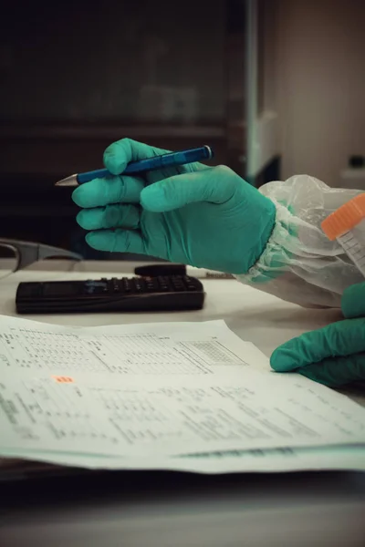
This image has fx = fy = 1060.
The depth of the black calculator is 91.3 centimetres.
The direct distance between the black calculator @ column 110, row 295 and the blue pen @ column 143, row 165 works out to 12.7 centimetres.
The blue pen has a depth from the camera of 85.0 centimetres.
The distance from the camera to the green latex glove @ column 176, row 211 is 88.4 centimetres.
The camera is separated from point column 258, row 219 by 88.3 centimetres.
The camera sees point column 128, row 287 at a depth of 92.9 centimetres.
